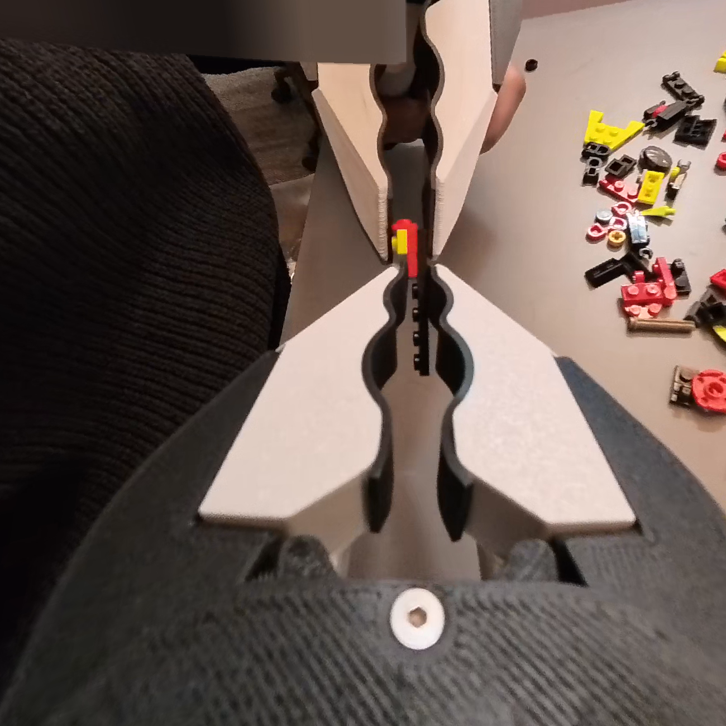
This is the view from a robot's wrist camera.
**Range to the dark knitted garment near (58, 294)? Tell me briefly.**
The z-distance from the camera to the dark knitted garment near (58, 294) is 7 inches.

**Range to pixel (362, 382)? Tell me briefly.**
The z-distance from the camera to pixel (362, 382) is 4 inches.

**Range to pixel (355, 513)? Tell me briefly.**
The z-distance from the camera to pixel (355, 513) is 3 inches.

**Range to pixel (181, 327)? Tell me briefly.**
The z-distance from the camera to pixel (181, 327) is 9 inches.

